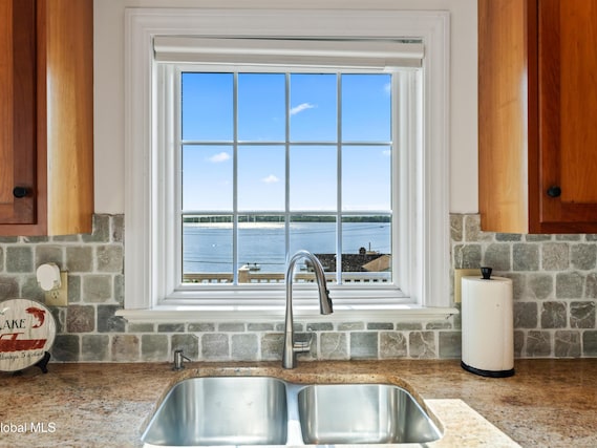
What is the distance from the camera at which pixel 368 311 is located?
1.52 metres

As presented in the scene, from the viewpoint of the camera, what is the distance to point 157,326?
149 centimetres

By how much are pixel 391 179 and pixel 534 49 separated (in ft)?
2.12

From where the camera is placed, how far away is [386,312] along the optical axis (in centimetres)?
151

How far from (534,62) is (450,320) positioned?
90 cm

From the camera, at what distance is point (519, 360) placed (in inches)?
61.2

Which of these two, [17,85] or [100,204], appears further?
[100,204]

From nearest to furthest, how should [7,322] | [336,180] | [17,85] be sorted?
[17,85]
[7,322]
[336,180]

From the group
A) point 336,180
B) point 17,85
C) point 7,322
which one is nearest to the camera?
point 17,85

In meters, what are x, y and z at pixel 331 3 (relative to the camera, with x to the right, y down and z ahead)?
(0.12, -0.80, 1.52)

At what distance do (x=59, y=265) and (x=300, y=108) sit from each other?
1.09 m

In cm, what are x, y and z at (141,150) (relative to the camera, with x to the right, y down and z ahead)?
(-57, -26, 148)

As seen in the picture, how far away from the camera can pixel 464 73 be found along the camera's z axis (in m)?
1.55

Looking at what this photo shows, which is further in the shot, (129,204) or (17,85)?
(129,204)

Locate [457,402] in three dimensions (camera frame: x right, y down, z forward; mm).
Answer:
(448, 503, 1189)

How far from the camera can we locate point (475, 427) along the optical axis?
1051 mm

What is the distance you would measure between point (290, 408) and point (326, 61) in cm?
120

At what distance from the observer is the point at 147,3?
4.85 ft

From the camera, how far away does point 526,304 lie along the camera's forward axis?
1568 mm

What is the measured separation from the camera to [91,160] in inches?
57.7

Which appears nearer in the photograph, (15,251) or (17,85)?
(17,85)

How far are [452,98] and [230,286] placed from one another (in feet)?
3.66

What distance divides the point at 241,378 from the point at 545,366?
3.48 feet
